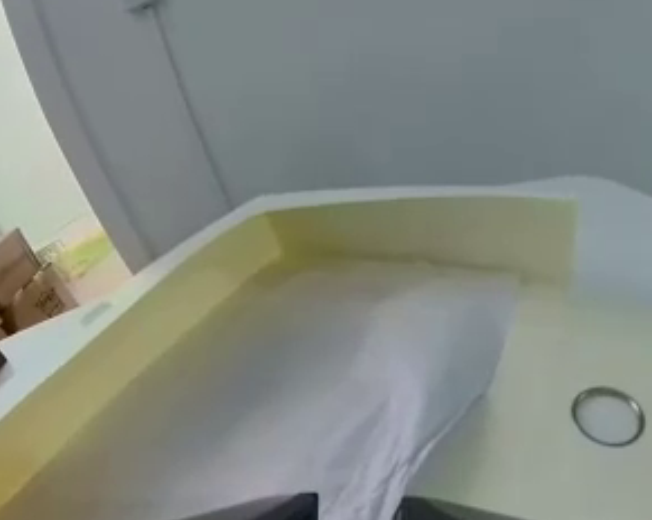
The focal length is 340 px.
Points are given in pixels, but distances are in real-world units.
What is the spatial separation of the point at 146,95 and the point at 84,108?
0.616 feet

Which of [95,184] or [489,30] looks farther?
[95,184]

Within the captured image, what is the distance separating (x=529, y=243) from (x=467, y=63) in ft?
2.494

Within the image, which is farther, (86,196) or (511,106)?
(86,196)

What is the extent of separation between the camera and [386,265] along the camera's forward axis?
21.1 cm

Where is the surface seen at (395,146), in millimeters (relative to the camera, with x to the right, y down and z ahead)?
(167, -284, 835)

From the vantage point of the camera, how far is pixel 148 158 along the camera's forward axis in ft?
2.816

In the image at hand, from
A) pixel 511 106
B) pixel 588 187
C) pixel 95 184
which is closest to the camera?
pixel 588 187

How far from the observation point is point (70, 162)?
85.1cm

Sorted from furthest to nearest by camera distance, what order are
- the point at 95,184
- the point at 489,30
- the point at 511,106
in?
the point at 95,184
the point at 511,106
the point at 489,30

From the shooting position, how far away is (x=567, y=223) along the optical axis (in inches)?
5.92

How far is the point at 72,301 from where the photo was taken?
121.2cm

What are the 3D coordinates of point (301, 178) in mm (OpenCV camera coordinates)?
(-64, -210, 880)

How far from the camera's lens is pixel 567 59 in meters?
0.700

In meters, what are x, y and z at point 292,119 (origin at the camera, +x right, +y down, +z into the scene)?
(-0.082, -0.336, 0.814)

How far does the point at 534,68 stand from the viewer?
721 mm

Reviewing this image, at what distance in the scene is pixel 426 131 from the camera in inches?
32.01

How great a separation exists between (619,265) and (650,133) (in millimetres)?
1044

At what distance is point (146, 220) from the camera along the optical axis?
937mm

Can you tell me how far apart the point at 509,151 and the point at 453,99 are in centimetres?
20.4

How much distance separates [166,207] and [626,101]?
51.21 inches

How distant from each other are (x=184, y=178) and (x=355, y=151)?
0.443m
